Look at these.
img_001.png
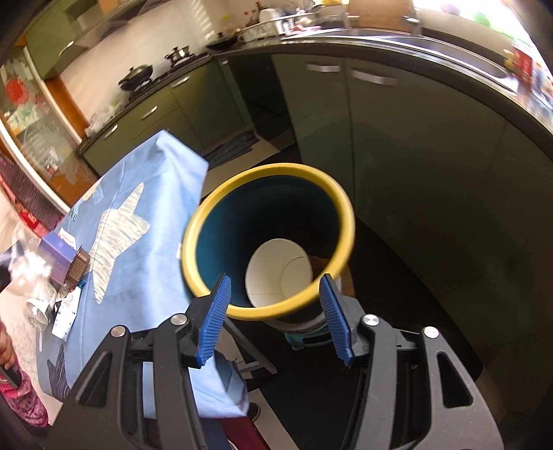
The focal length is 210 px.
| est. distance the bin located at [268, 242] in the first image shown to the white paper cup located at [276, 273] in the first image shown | 5.7 centimetres |
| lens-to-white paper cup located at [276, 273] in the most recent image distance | 35.8 centimetres |
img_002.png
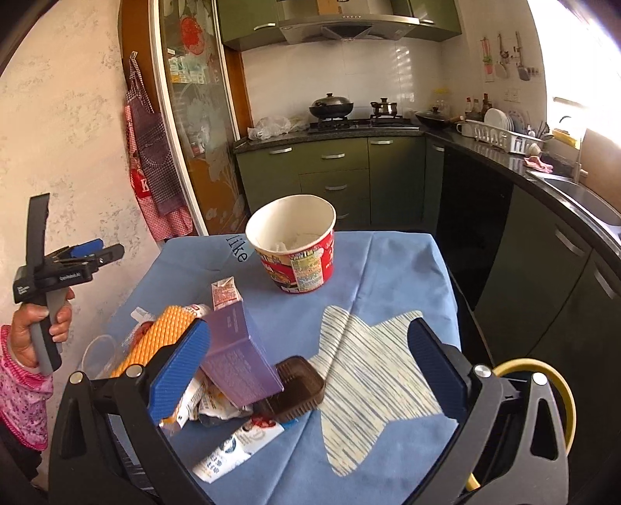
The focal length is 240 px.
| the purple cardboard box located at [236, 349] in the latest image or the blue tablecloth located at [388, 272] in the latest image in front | The purple cardboard box |
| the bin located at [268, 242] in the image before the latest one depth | 37.6 centimetres |
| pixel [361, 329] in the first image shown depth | 7.0 centimetres |
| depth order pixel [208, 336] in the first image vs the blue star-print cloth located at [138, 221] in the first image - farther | The blue star-print cloth located at [138, 221] in the first image |
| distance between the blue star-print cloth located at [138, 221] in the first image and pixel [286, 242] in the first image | 24.7 centimetres |
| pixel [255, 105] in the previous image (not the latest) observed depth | 116.2 centimetres |
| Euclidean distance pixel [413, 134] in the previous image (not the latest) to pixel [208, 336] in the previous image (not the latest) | 51.1 centimetres |
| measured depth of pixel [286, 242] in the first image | 35.6 centimetres |
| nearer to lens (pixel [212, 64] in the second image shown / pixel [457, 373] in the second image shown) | Pixel [457, 373] in the second image shown |
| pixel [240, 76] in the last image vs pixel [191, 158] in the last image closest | Pixel [191, 158] in the last image |
